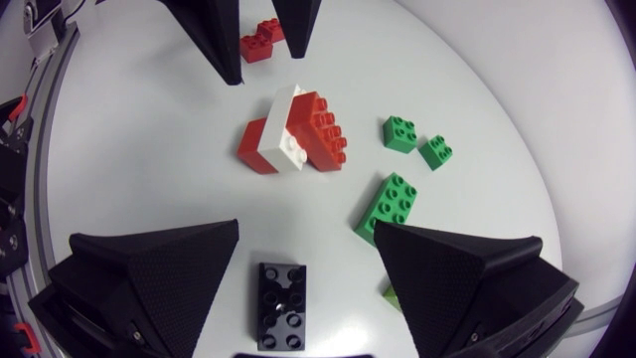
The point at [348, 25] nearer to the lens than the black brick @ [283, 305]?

no

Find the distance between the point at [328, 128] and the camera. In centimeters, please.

~16.2 cm

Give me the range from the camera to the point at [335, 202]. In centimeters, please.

~18.9 cm

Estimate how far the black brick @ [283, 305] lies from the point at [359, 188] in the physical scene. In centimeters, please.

~12.0 cm

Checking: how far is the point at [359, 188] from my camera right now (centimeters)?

~20.1 cm

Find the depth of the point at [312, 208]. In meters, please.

~0.181 m

